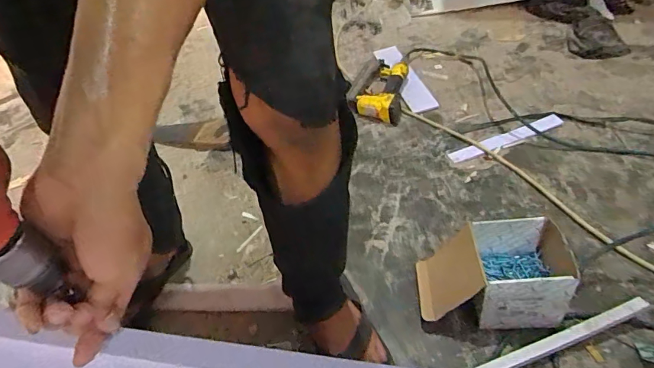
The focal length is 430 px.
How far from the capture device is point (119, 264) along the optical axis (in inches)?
10.35

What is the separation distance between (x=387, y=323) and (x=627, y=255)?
0.464 metres

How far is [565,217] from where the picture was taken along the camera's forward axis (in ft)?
2.804

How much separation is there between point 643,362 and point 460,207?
1.267 feet

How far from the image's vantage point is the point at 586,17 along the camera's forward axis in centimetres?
139.7

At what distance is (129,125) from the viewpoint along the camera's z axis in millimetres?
254

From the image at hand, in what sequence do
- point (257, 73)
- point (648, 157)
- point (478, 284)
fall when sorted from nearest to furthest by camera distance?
point (257, 73) < point (478, 284) < point (648, 157)

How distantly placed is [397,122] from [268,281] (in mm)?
538

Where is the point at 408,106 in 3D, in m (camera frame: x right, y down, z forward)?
(0.217, -0.207, 1.146)

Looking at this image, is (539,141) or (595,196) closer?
(595,196)

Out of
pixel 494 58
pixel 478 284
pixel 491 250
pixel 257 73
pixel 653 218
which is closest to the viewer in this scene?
pixel 257 73

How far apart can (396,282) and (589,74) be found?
913 mm

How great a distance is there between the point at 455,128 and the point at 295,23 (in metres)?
0.845

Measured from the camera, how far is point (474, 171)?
0.958m

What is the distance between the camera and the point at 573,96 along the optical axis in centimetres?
114.0

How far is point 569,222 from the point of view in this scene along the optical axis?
0.842 meters

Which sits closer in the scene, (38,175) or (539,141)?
(38,175)

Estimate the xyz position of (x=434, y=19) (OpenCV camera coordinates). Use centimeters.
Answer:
(36.5, -56.0, 146.1)

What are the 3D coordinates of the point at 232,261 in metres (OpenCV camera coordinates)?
(-0.192, 0.157, 0.873)

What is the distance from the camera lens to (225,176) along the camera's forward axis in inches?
40.80

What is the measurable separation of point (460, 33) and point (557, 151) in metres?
0.594

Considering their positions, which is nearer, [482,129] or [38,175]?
[38,175]

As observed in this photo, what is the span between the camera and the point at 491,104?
1.145 meters
